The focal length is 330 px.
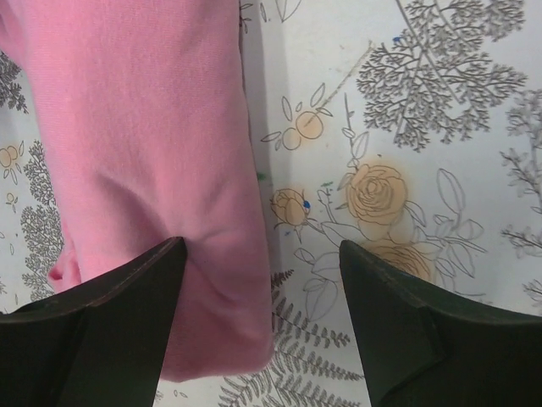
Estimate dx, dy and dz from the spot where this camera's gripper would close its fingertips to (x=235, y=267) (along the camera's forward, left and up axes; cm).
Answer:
(0.1, 1.2, -1.0)

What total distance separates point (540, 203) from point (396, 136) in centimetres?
6.2

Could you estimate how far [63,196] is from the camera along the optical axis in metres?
0.150

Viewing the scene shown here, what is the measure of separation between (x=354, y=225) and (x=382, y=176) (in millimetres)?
25

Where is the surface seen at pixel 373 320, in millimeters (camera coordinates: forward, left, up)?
(105, -35, -36)

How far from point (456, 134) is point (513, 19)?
4.4 centimetres

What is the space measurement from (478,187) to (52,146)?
0.182 meters

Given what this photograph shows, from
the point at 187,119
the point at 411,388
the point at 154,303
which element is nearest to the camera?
the point at 411,388

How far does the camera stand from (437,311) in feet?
0.230

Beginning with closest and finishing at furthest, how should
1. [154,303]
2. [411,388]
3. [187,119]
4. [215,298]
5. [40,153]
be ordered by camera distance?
[411,388]
[154,303]
[187,119]
[215,298]
[40,153]

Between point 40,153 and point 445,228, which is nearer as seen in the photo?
point 445,228

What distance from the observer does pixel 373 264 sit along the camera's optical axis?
11.0cm

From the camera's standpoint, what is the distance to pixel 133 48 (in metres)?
0.128

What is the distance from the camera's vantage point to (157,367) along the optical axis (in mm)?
117

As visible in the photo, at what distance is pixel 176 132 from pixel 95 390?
94 mm

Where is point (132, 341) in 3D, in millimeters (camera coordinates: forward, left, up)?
(93, 37, -38)

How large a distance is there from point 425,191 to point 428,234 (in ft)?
0.064

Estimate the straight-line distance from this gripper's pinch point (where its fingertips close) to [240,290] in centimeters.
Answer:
2.3

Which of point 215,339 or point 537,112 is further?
point 215,339

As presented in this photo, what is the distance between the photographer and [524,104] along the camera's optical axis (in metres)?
0.126

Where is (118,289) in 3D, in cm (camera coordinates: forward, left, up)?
(8.7, 3.8, -2.2)

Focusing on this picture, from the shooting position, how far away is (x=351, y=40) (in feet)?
0.448

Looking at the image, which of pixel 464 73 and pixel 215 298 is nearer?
pixel 464 73

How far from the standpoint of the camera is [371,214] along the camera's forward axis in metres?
0.150

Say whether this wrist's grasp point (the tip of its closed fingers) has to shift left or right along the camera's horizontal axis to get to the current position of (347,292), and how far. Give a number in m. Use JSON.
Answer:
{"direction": "right", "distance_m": 0.036}

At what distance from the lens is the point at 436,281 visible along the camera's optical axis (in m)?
0.149

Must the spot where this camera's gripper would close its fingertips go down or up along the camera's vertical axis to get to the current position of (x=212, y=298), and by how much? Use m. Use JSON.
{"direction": "down", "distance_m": 0.025}
